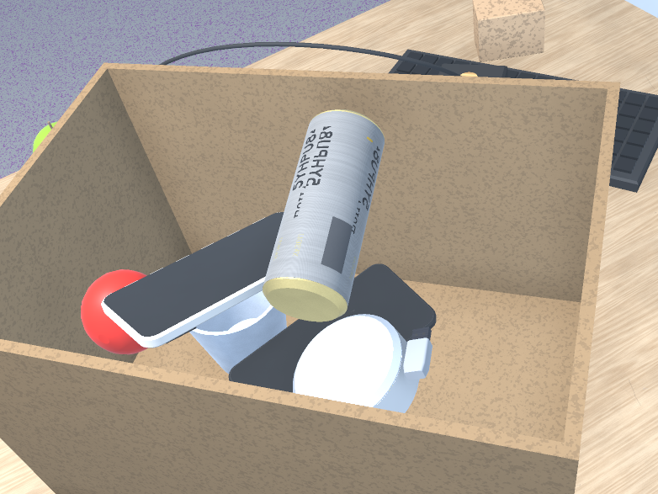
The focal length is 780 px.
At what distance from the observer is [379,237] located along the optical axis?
25.84 inches

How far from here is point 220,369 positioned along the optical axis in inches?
25.98

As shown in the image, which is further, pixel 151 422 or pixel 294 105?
pixel 294 105

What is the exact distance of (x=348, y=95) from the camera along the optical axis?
1.801 ft

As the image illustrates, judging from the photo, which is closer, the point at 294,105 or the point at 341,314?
the point at 341,314

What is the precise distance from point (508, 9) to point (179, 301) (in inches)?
21.65

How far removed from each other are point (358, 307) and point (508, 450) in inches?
10.81

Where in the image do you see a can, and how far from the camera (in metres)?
(325, 217), 0.470 metres

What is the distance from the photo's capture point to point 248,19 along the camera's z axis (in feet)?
8.069

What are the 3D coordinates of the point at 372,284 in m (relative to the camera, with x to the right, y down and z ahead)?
(0.034, 0.030, 0.615)

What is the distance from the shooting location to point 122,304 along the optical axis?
49.5 cm

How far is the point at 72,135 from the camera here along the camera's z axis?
0.571 meters

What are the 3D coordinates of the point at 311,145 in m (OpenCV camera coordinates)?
(-0.011, -0.066, 0.503)

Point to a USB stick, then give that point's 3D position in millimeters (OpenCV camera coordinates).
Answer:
[418, 354], at (58, 70, 505)

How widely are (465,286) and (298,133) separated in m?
0.202

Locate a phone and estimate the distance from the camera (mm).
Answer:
(195, 285), 501 mm

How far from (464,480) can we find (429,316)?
223 mm

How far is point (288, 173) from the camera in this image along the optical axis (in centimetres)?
63.0

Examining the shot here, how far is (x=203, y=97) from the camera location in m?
0.593

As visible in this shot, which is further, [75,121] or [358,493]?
[75,121]
